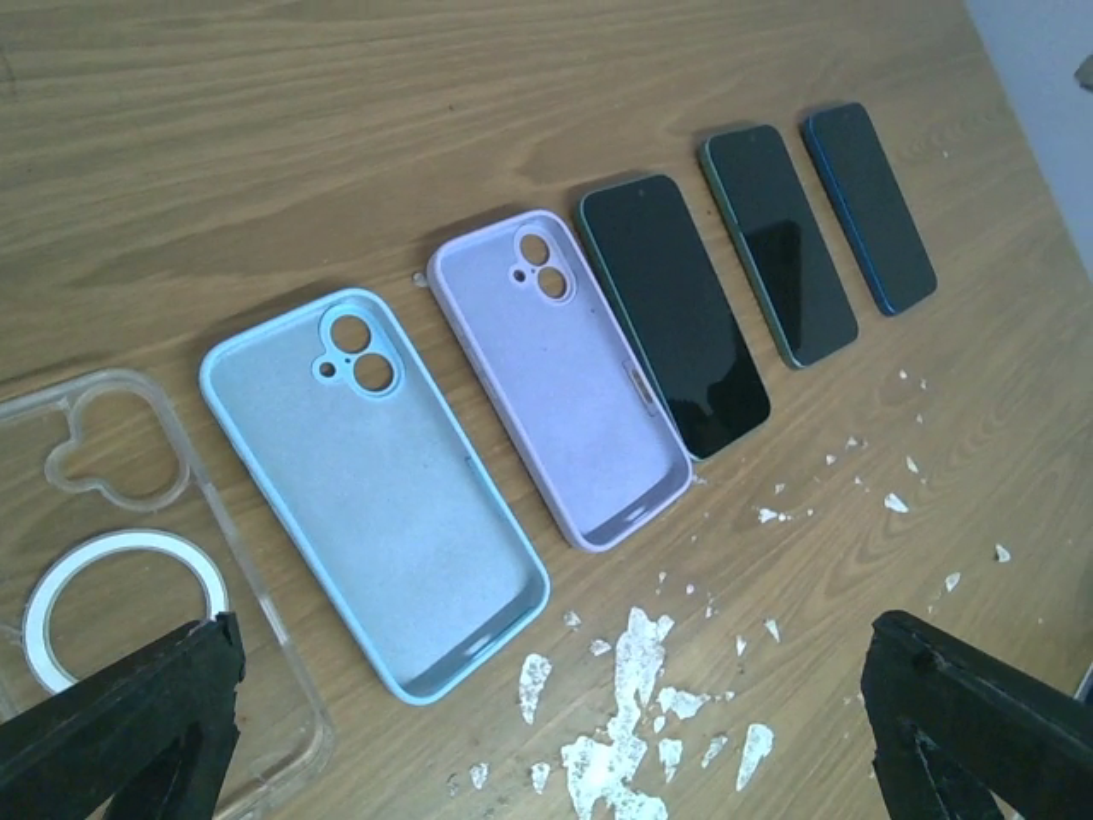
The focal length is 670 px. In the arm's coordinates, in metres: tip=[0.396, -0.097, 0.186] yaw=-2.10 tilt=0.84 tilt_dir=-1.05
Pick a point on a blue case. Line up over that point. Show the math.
Blue case: pixel (373, 479)
Spot straight below the gripper: (320, 618)
Gap right in the picture ≈ 0.016 m
Gap up in the picture ≈ 0.052 m
Picture right, in the arm's axes = (cos(yaw), sin(yaw)) = (cos(-2.10), sin(-2.10)) = (-0.505, -0.863)
Picture up, in the arm's axes = (-sin(yaw), cos(yaw)) = (0.863, -0.505)
Move = gap right × picture right + gap up × picture up = 0.016 × (-0.505, -0.863) + 0.052 × (0.863, -0.505) = (0.037, -0.040) m
Target = tip + move = (0.396, -0.097) + (0.037, -0.040) = (0.433, -0.137) m
Length of the move = √(0.037² + (-0.040)²) = 0.054 m
Lined up before moving (within 0.02 m)? 0.054 ≥ 0.02, so no
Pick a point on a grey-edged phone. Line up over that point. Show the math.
Grey-edged phone: pixel (769, 217)
Spot straight below the gripper: (320, 618)
Gap right in the picture ≈ 0.241 m
Gap up in the picture ≈ 0.223 m
Picture right, in the arm's axes = (cos(yaw), sin(yaw)) = (cos(-2.10), sin(-2.10)) = (-0.505, -0.863)
Picture up, in the arm's axes = (-sin(yaw), cos(yaw)) = (0.863, -0.505)
Move = gap right × picture right + gap up × picture up = 0.241 × (-0.505, -0.863) + 0.223 × (0.863, -0.505) = (0.071, -0.321) m
Target = tip + move = (0.396, -0.097) + (0.071, -0.321) = (0.467, -0.418) m
Length of the move = √(0.071² + (-0.321)²) = 0.329 m
Lined up before moving (within 0.02 m)? 0.329 ≥ 0.02, so no
